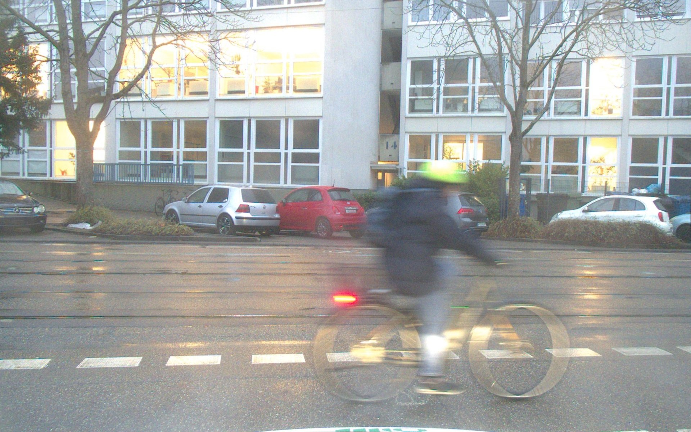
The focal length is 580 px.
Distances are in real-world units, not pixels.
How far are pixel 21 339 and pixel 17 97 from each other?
1993cm

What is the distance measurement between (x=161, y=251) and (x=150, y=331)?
22.6ft

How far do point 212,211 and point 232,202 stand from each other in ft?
2.84

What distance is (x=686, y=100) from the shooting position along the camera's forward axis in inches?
1257

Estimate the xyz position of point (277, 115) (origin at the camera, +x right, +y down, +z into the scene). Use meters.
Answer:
(-3.21, -4.03, 25.40)

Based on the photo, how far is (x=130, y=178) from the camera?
2856 cm

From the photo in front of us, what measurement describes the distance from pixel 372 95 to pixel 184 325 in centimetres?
2565

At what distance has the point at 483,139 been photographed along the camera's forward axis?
34.9 m

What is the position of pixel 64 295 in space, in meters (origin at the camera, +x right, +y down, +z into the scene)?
(-3.65, 1.00, 7.42)

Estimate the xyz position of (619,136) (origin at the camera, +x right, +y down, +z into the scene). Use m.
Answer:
(13.47, -3.64, 29.13)

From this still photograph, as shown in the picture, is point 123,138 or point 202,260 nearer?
point 202,260

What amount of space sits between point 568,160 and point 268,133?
15846 millimetres

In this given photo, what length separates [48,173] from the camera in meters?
29.5

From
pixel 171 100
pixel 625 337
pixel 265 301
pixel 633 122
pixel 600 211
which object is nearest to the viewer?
pixel 625 337

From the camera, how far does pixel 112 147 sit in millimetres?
28183

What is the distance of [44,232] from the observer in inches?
634

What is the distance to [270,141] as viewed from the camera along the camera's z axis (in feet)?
104

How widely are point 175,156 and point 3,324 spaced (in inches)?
861

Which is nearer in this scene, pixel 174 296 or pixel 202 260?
pixel 174 296

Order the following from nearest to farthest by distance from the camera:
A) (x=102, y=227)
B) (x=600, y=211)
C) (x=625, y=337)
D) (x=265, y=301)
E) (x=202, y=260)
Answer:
(x=625, y=337), (x=265, y=301), (x=202, y=260), (x=102, y=227), (x=600, y=211)

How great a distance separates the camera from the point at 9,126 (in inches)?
823

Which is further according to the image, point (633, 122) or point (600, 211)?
point (633, 122)

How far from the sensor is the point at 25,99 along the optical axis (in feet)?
68.4
